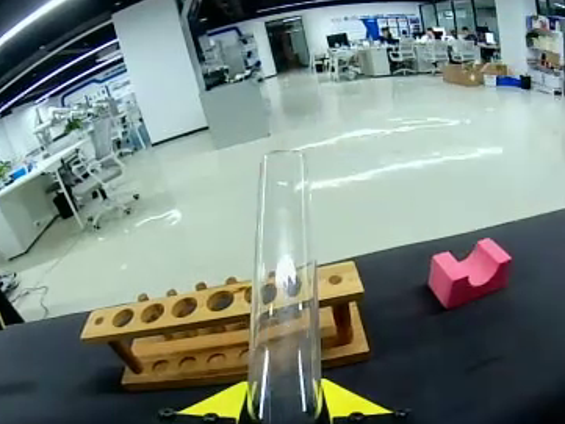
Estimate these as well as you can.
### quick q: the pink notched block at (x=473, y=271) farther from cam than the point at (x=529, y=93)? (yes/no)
No

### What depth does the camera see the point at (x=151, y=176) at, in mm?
Somewhere near 3582 mm.

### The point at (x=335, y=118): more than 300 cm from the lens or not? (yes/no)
Yes

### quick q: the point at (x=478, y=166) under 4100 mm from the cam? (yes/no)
Yes

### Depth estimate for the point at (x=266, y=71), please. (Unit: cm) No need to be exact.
About 606 cm from the camera.

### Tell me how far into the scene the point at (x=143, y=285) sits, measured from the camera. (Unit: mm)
The depth is 1785 mm.

